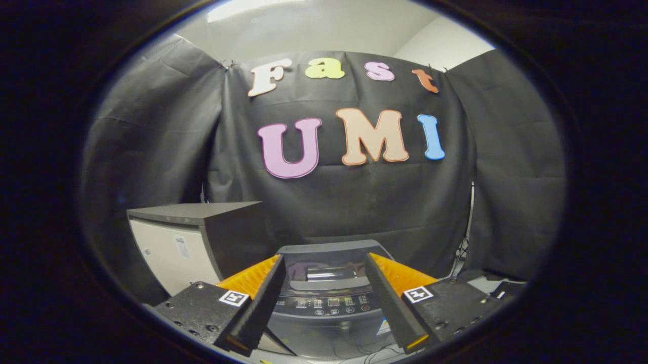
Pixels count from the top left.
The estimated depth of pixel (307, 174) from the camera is 0.72 metres.
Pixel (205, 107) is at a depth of 0.59 metres.
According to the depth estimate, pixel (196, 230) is 0.22 metres from the camera.
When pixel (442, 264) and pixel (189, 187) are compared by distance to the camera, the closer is pixel (189, 187).
